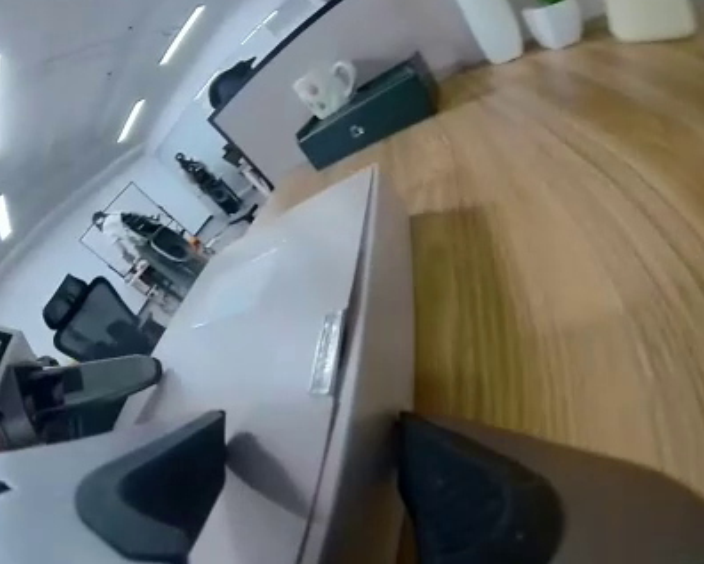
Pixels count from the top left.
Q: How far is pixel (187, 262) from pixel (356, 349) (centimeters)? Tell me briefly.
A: Going straight from pixel (187, 262) to pixel (356, 349) covers 288.1 cm.
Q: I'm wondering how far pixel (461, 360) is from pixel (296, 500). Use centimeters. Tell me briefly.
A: As the crow flies, pixel (296, 500) to pixel (461, 360) is 10.0 cm.
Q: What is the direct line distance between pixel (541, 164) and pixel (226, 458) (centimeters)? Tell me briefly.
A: The vector from pixel (541, 164) to pixel (226, 458) has a length of 27.0 cm.
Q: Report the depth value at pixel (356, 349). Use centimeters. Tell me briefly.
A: The range from the camera to pixel (356, 349) is 9.8 cm.
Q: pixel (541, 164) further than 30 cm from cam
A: no
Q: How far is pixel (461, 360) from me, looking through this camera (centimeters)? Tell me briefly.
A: Pixel (461, 360) is at a depth of 13.2 cm.
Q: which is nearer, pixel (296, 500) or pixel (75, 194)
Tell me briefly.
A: For pixel (296, 500) versus pixel (75, 194), closer to the camera is pixel (296, 500).
